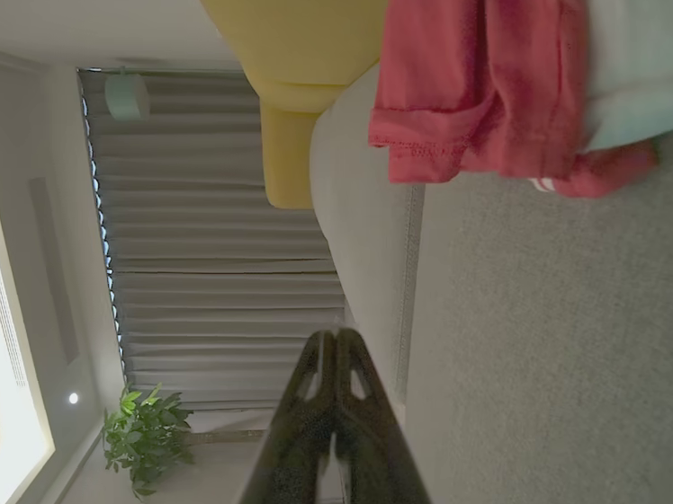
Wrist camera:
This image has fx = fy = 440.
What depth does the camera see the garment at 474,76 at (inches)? Around 7.0 in.
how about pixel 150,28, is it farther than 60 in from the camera yes
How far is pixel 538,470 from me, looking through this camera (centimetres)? 18.1 cm from the camera.
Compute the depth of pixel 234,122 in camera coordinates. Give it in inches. That's 138.9 in.
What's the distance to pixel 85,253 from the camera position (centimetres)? 362.0 cm from the camera.
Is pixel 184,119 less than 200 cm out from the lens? no
